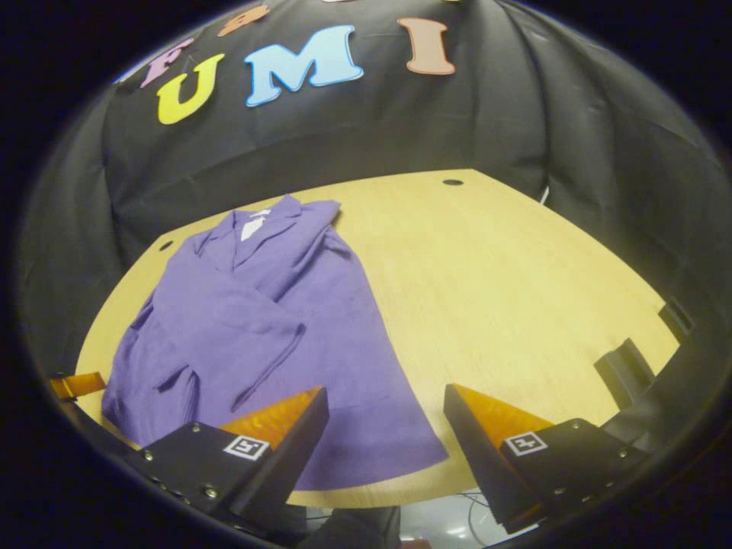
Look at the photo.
How far into the scene is the surface at (398, 451), counting from the camera? I need it in cm. Leave out the unit.
Answer:
12.7
delta depth the surface at (422, 326) vs the surface at (360, 402)? I need it in cm. Leave out the unit.
Answer:
6.1
Next: the surface at (540, 137) or the surface at (427, 215), which is closer to the camera?
Answer:
surface at (427, 215)
Give me the range from the camera to the surface at (214, 409). I need it in cm. Leave out the unit.
Answer:
15.8
How far is the surface at (316, 381) from me, looking through this camera? I need it in cm. Leave out the unit.
Answer:
18.5
Estimate the distance that separates the surface at (398, 451) and the surface at (316, 381). I need it in cm. Leave out the unit.
Answer:
9.3
Straight-line distance, the surface at (427, 215) to the surface at (214, 409)? I need it in cm. Leave out the unit.
Answer:
44.9
How far does the surface at (360, 402) sit from the surface at (422, 326)? I need it in cm. Leave out the unit.
Answer:
10.2
